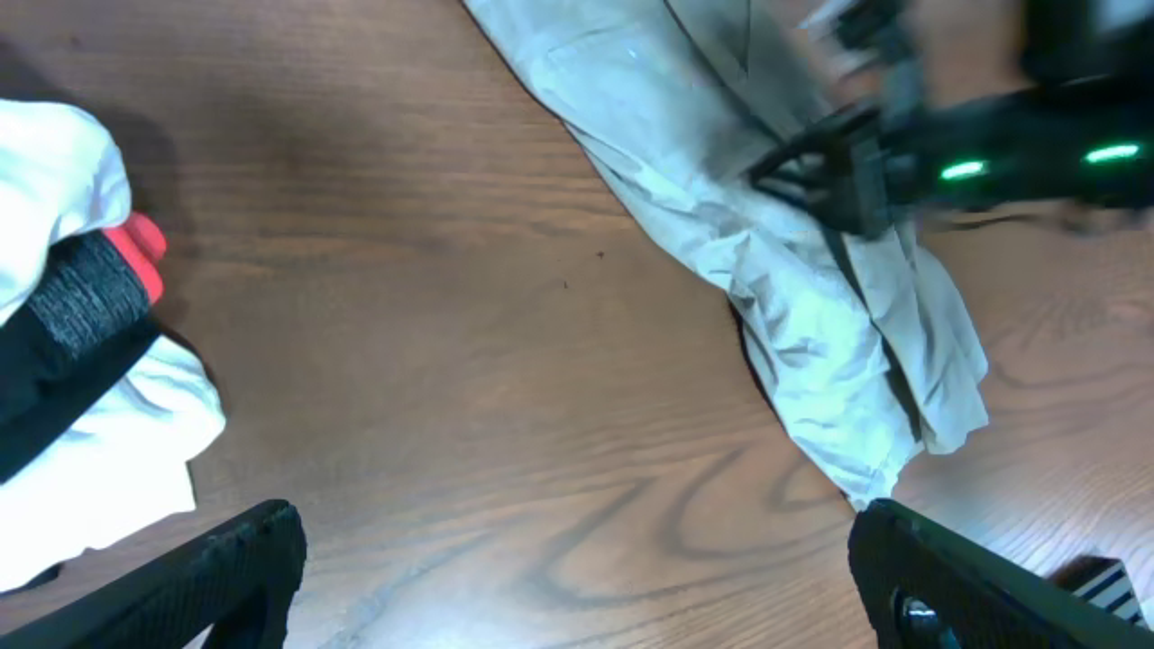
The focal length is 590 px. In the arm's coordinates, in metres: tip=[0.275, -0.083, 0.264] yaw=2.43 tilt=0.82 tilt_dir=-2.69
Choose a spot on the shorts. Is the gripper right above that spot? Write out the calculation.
Shorts: pixel (812, 307)
Where the gripper would land: (393, 502)
Error right in the image ≈ 0.292 m
Error up in the image ≈ 0.148 m
Image right, in the arm's axes = (cos(yaw), sin(yaw)) = (cos(2.43), sin(2.43)) = (-0.757, 0.653)
Image up, in the arm's axes = (-sin(yaw), cos(yaw)) = (-0.653, -0.757)
Move = error right × image right + error up × image up = 0.292 × (-0.757, 0.653) + 0.148 × (-0.653, -0.757) = (-0.318, 0.079) m
Goal = tip + move = (0.275, -0.083) + (-0.318, 0.079) = (-0.043, -0.004) m
Distance to move = √((-0.318)² + 0.079²) = 0.328 m
Lined up (within 0.02 m)? 0.328 ≥ 0.02, so no
